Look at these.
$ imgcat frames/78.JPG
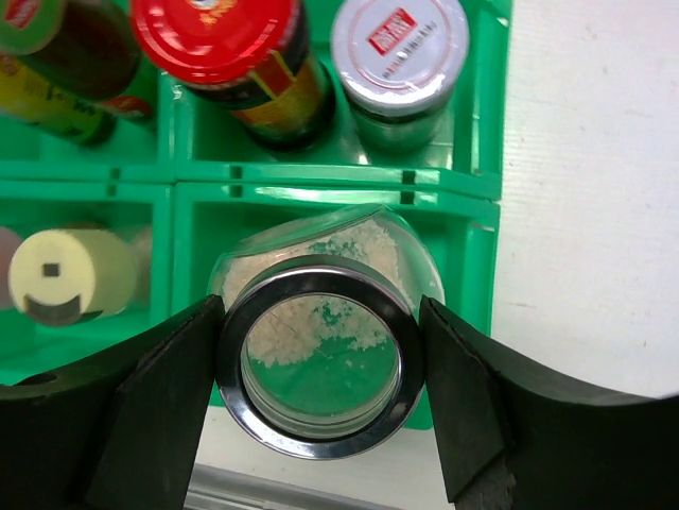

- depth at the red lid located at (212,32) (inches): 6.0
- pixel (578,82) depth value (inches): 10.4
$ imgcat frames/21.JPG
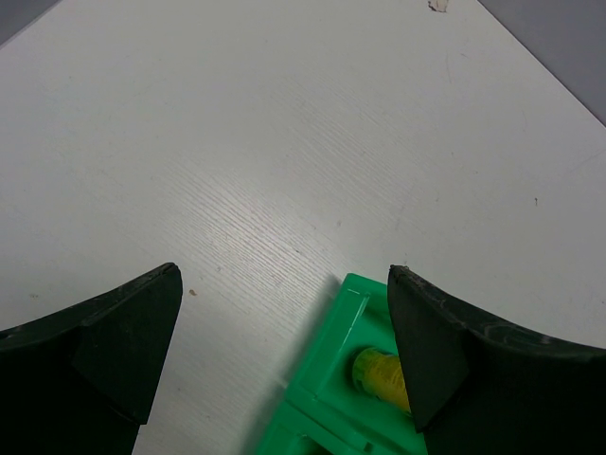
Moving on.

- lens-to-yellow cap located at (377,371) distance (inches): 11.9
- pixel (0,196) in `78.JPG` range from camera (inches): 9.2
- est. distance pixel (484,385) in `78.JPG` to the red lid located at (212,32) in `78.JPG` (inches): 6.0
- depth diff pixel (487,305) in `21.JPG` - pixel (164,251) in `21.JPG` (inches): 3.3
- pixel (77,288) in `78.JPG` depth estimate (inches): 7.7
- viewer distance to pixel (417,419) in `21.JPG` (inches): 4.4
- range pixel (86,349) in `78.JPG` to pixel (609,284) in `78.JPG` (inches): 14.2
